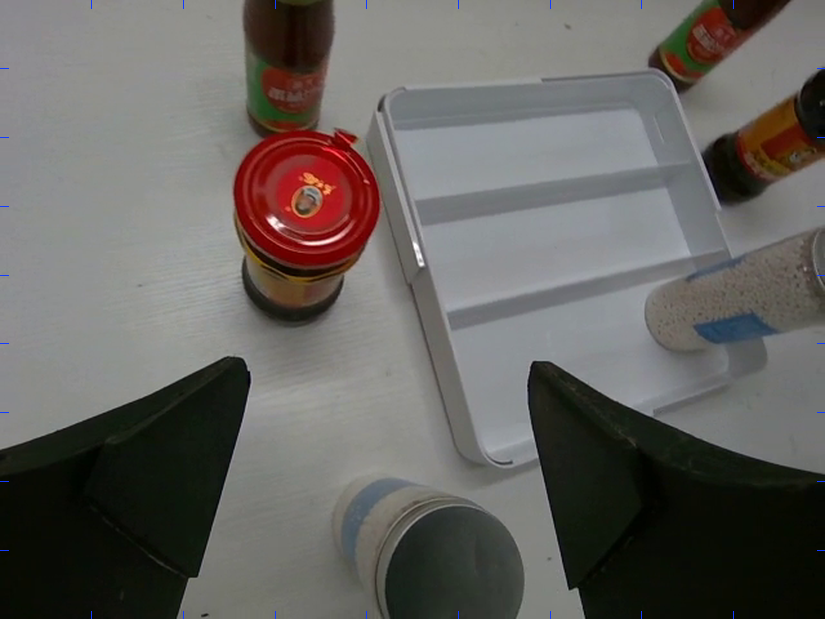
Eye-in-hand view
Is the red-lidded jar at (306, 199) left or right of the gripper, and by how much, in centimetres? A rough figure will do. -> Something like 4 centimetres left.
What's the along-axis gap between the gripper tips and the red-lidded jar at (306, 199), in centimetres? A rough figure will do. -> Estimated 10 centimetres.
